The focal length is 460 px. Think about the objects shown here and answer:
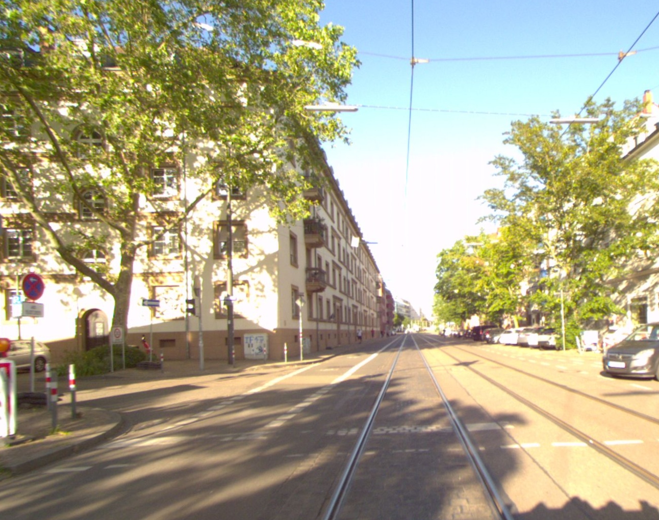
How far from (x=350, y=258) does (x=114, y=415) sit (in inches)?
1819

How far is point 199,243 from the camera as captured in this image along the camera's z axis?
2714 cm

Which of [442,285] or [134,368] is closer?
[134,368]

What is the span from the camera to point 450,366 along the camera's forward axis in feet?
60.0

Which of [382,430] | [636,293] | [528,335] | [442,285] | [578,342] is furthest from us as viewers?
[442,285]

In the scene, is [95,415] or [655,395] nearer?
[655,395]

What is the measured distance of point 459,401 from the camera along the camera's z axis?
9.60m

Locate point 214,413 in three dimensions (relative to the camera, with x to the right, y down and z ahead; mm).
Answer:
(-2349, 3297, 10362)

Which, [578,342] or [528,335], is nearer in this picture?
[578,342]

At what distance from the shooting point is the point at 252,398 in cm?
1246

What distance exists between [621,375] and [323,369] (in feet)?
41.3

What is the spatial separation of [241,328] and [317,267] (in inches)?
434

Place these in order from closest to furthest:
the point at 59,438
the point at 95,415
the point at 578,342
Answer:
the point at 59,438, the point at 95,415, the point at 578,342

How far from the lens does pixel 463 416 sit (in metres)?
8.18

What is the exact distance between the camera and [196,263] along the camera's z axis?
2706 cm

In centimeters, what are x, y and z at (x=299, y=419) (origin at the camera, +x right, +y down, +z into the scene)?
(-54, 308, 903)

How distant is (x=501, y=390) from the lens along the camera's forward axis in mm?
11225

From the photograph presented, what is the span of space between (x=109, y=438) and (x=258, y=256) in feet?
60.2

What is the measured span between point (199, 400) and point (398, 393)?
521 cm

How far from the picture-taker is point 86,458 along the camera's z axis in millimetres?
7487

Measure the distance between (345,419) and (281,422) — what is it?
1208 millimetres

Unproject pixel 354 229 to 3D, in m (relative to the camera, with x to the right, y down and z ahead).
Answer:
(3.80, -3.87, 62.14)

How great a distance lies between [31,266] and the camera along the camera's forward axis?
28416 mm
